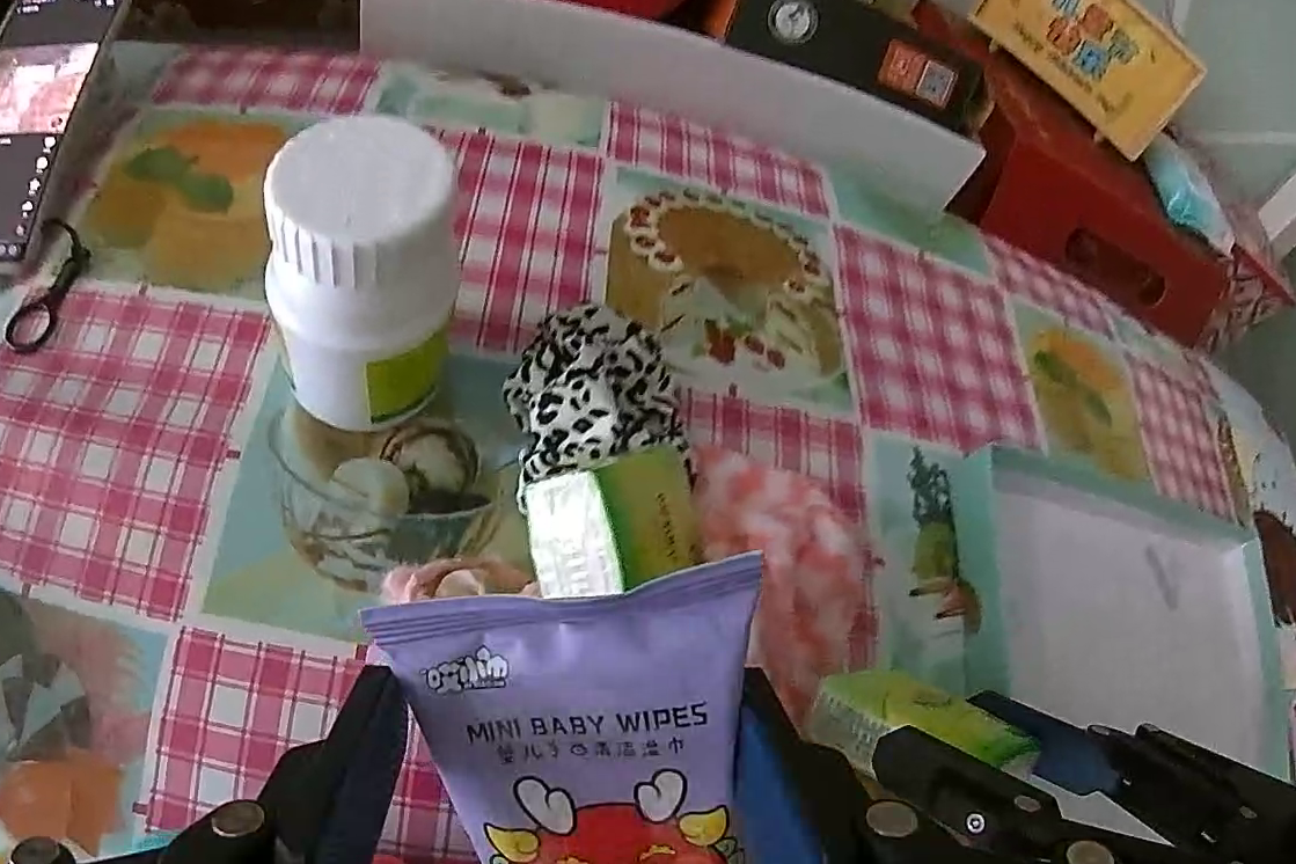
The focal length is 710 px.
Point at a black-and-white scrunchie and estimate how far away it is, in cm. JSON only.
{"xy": [588, 393], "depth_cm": 22.0}
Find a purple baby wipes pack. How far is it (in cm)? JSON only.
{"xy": [581, 727], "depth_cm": 10.8}
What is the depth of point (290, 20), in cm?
43.9
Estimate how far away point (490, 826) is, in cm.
11.4
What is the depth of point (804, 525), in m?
0.214
